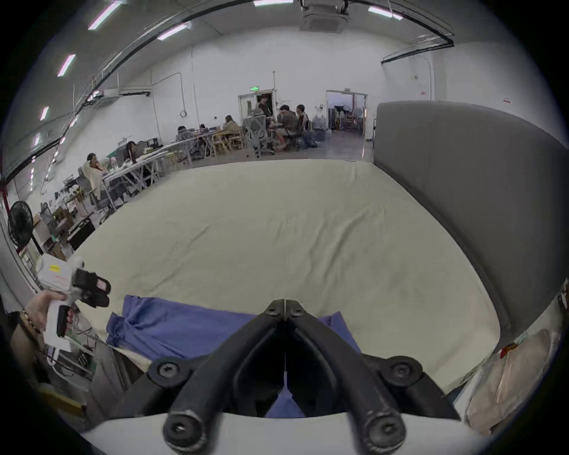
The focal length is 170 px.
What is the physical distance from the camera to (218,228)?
0.584 m

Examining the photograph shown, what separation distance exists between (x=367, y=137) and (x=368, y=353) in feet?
25.832

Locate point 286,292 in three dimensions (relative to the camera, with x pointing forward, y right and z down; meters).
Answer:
(0.359, 0.005, 0.146)

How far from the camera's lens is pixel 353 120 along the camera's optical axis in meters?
5.729

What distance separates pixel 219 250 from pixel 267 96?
7120 millimetres

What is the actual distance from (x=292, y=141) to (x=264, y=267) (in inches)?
175.51

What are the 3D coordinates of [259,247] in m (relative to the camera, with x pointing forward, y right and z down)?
(0.490, -0.074, 0.058)

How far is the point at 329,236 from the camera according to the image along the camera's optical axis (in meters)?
0.508

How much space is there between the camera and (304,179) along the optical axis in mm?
926

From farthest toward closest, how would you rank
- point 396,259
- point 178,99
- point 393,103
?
point 178,99, point 393,103, point 396,259

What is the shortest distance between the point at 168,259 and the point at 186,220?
0.239 m

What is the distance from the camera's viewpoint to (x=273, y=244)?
19.43 inches

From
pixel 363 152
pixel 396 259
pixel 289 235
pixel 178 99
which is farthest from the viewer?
pixel 178 99

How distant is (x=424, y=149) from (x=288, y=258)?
0.806 metres

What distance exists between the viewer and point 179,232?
57.5cm

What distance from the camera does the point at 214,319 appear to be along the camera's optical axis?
11.63 inches

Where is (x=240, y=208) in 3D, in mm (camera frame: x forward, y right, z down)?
(697, -188, -83)

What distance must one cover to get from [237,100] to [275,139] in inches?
143.73

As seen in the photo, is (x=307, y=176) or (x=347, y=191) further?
(x=307, y=176)

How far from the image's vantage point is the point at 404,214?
58.2 centimetres

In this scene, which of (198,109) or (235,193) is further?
(198,109)

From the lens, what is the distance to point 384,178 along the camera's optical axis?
91.8 centimetres

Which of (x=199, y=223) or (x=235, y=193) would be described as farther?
(x=235, y=193)
